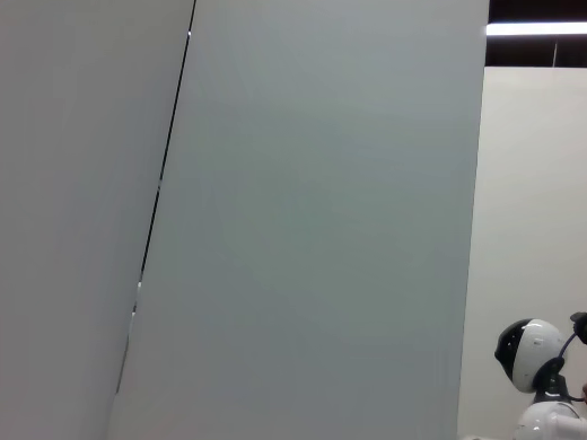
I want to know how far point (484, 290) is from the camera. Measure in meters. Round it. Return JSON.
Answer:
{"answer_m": 2.84}
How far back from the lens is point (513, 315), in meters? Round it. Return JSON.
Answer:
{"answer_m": 2.78}
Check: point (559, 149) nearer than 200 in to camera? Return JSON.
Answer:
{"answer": true}
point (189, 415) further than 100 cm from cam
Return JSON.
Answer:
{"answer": false}
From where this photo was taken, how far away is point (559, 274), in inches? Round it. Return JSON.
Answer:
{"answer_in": 110}
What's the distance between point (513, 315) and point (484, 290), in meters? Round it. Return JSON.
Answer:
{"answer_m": 0.14}
